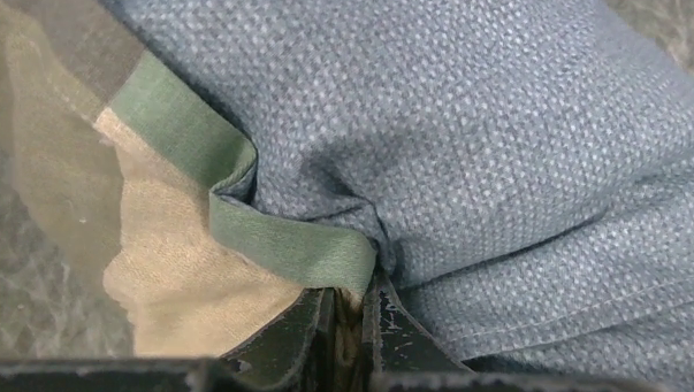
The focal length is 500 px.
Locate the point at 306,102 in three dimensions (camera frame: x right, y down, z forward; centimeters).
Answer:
(-0.9, -2.3, 12.3)

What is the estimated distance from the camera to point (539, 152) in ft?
0.387

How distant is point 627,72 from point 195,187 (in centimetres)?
11.9

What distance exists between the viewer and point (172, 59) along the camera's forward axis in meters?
0.129

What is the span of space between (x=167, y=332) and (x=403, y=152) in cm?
8.7

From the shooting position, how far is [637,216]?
123mm

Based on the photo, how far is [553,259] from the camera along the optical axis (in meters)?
0.125

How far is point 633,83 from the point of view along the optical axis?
0.416 feet

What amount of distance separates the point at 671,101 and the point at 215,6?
119mm

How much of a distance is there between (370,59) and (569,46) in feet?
0.174

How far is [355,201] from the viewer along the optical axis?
128mm

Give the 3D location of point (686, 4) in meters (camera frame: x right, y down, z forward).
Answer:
(0.352, -0.199, 0.496)

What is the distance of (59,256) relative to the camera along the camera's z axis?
430mm

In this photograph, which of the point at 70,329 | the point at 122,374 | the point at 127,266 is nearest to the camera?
the point at 122,374

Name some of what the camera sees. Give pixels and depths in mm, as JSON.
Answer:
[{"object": "pillowcase", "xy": [534, 108], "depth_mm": 121}]

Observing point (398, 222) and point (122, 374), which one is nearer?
point (122, 374)

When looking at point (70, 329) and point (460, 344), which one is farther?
point (70, 329)

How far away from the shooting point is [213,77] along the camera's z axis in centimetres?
12.7
